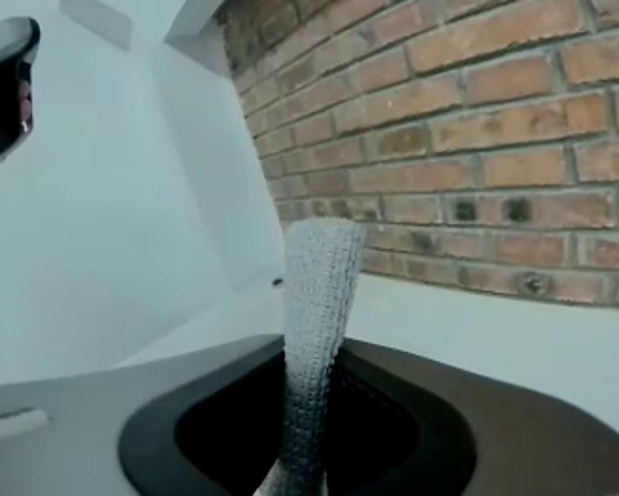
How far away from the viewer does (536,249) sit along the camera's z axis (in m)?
0.344

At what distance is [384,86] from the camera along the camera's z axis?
392 mm

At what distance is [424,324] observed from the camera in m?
0.439

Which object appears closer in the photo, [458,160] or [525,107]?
[525,107]

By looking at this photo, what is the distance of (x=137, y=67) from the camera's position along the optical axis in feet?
1.763

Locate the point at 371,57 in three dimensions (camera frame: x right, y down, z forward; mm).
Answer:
(99, -297, 381)

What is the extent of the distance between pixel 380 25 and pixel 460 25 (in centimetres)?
12.5

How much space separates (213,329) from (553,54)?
740 millimetres

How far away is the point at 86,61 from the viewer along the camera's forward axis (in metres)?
0.477

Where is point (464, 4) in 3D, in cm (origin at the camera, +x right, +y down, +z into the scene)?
(19.8, -29.6, 24.9)

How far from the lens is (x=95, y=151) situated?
0.530m

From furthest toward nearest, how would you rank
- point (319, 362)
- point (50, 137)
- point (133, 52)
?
1. point (133, 52)
2. point (50, 137)
3. point (319, 362)

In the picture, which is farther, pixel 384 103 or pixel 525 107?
pixel 384 103

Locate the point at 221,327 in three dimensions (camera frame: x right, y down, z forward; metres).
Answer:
(-0.190, 0.176, 0.608)

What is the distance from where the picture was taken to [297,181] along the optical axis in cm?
65.8

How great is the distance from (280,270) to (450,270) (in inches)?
17.78

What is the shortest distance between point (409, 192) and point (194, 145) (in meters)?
0.518

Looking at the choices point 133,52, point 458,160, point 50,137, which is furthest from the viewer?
point 133,52

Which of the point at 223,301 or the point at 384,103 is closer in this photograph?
the point at 384,103

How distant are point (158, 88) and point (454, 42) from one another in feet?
2.103

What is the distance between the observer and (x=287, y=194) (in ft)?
2.331

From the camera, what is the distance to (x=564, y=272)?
32.5 centimetres

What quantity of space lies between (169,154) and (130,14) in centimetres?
38.9
